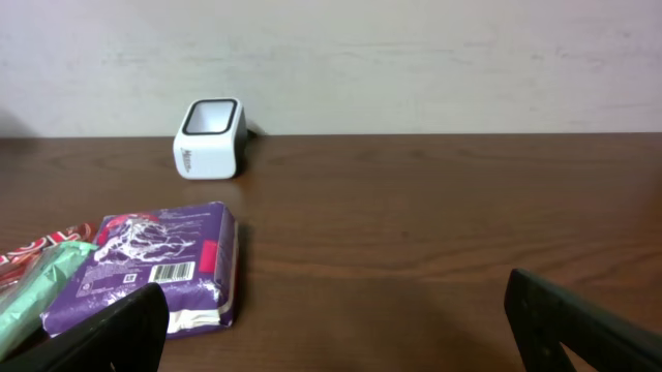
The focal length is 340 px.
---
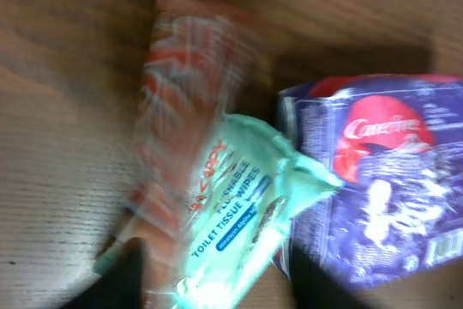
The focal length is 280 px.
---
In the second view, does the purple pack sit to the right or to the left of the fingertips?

right

